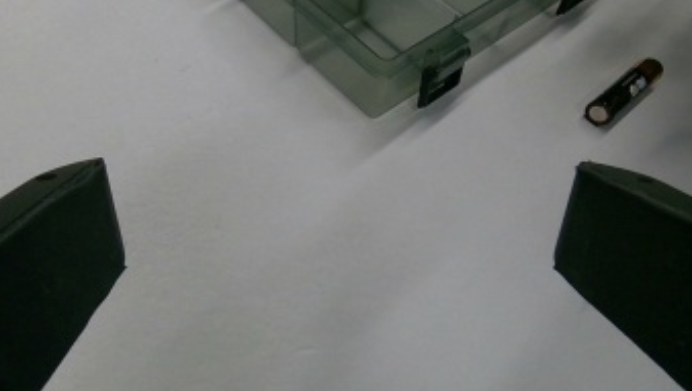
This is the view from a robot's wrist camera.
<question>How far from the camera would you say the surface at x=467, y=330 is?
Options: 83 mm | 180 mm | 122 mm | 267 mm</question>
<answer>180 mm</answer>
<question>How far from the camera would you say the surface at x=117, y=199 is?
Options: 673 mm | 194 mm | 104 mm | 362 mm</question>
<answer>194 mm</answer>
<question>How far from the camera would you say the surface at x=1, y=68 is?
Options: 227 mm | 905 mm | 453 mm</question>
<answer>227 mm</answer>
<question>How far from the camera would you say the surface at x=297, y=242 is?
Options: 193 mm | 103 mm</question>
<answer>193 mm</answer>
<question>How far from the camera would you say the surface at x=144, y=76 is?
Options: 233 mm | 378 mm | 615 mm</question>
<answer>233 mm</answer>
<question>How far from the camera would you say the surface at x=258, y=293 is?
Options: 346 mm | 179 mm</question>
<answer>179 mm</answer>
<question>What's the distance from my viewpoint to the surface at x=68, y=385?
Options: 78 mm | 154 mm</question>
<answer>154 mm</answer>
